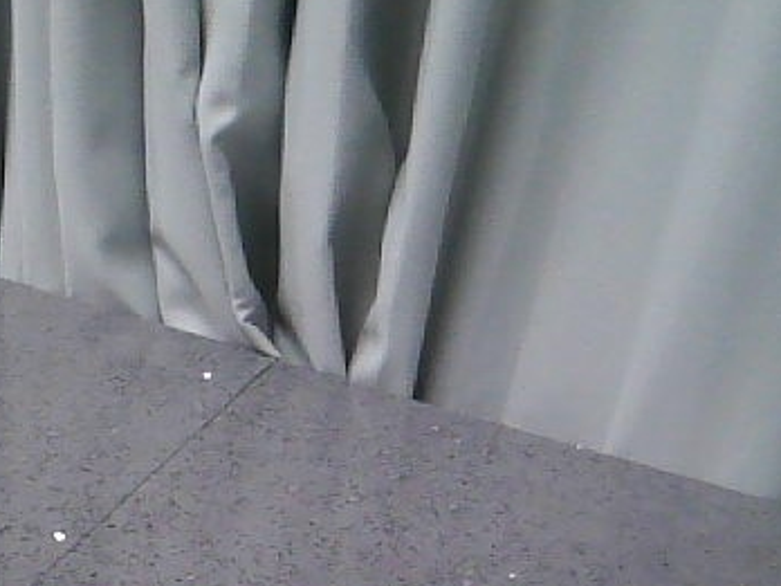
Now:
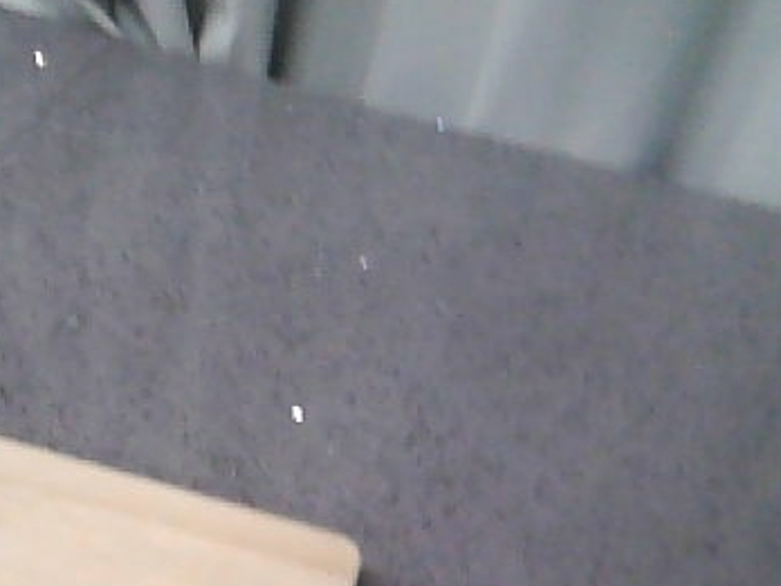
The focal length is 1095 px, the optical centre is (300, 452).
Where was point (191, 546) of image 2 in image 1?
out of view
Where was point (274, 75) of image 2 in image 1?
[418, 396]
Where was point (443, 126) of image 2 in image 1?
[582, 449]
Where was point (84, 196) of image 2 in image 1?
[244, 499]
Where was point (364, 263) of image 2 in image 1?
[512, 577]
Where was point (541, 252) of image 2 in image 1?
[691, 576]
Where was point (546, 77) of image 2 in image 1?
[687, 410]
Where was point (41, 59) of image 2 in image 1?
[209, 376]
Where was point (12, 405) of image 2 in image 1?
out of view
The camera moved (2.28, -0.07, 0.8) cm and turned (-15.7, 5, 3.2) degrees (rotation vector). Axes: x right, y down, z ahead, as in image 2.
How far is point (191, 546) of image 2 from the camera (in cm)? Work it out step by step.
Same point in image 1: out of view, so can't triangulate
Depth by eye ≈ 33.7 cm
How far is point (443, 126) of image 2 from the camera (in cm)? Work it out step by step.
Same point in image 1: (582, 449)
Lens distortion: small
Without the rotation = (582, 449) rotated by (15.7, -5, -3.2) degrees = (482, 130)
Shift in x = 482 − 443 = 39 px
Pixels from centre = 482 − 300 = 182 px
Depth = (focal length × move right − pixels from centre × move ahead) / shift = (1095 × 2.28 − 182 × 0.8) / 39 = (2496.6 − 145.6) / 39 = 2351 / 39 = 60.3 cm
